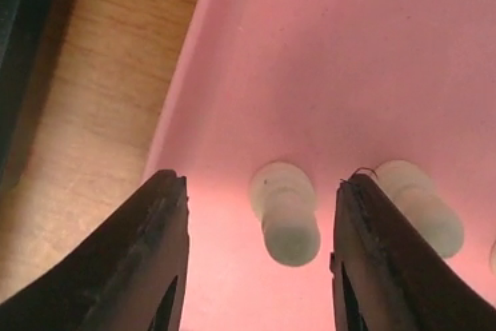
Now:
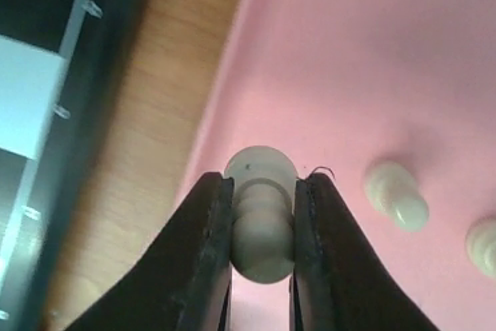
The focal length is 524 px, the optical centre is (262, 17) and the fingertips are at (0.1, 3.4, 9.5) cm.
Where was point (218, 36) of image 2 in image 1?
[181, 2]
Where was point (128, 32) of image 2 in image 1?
out of view
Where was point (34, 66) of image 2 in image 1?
out of view
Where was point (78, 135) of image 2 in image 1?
out of view
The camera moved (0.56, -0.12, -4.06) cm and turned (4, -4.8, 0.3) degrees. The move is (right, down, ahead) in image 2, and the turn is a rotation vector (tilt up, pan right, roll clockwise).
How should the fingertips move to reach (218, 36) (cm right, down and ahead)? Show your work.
Same point in image 1: (181, 2)
Lens distortion: small
With the camera's turn undone = (181, 2) rotated by (-4, 4.8, -0.3) degrees = (225, 39)
Parallax in x = 225 − 218 = 7 px, too small to triangulate
Depth ≈ 16.9 cm
Right of the camera = (x − centre x) × depth ÷ focal length = (218 − 262) × 16.9 ÷ 524 = -1.4 cm
Down from the camera = (y − centre y) × depth ÷ focal length = (36 − 17) × 16.9 ÷ 524 = 0.6 cm
Offset = (right, down, depth) − fingertips = (-1.4, 0.6, 16.9) − (0.1, 3.4, 9.5) = (-1.5, -2.8, 7.4) cm
Would the fingertips close on that exact spot? no
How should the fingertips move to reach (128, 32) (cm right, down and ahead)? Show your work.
Same point in image 1: out of view, so can't triangulate
Depth ≈ 16.0 cm
Right of the camera = (x − centre x) × depth ÷ focal length = (128 − 262) × 16.0 ÷ 524 = -4.1 cm
Down from the camera = (y − centre y) × depth ÷ focal length = (32 − 17) × 16.0 ÷ 524 = 0.5 cm
Offset = (right, down, depth) − fingertips = (-4.1, 0.5, 16.0) − (0.1, 3.4, 9.5) = (-4.2, -2.9, 6.5) cm
Would the fingertips close on that exact spot? no
